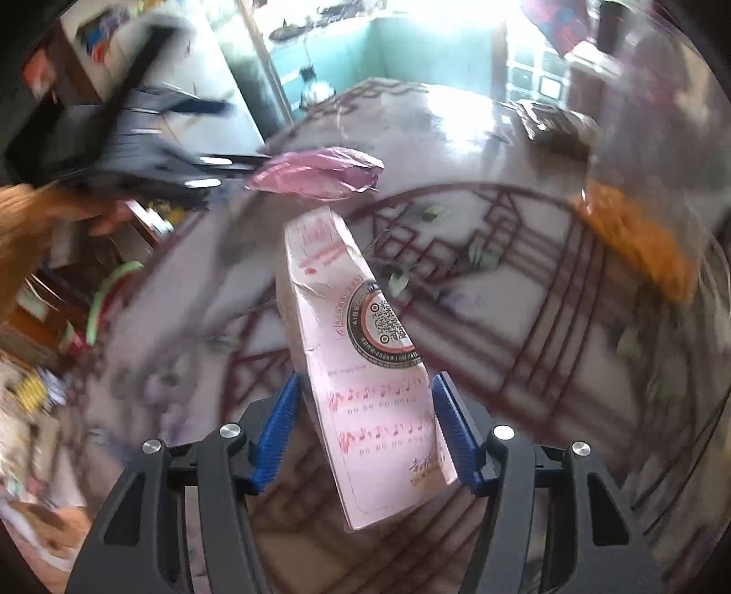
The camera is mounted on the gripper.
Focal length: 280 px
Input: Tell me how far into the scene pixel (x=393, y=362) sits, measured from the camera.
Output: That's 11.7 cm.
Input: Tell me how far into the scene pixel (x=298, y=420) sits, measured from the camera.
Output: That's 17.4 cm.
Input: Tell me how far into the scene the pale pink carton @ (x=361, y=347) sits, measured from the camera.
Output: That's 12.0 cm.
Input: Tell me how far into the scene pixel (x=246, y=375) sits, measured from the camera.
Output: That's 19.4 cm.
